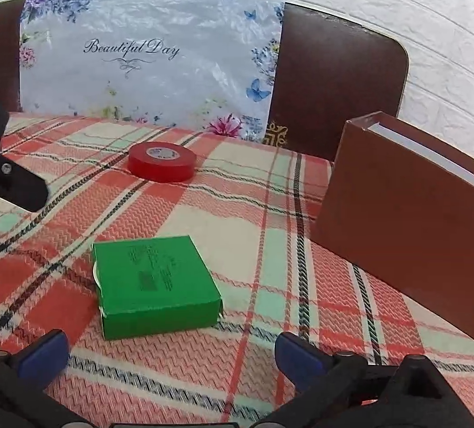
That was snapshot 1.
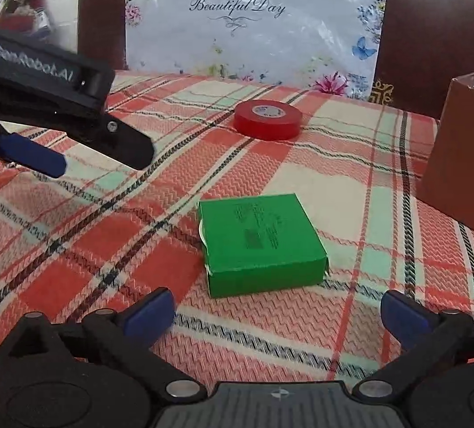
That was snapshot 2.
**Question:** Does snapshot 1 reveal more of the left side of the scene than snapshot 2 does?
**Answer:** no

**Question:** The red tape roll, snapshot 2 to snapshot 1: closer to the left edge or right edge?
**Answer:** left edge

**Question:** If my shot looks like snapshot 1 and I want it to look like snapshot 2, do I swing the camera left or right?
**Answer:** left

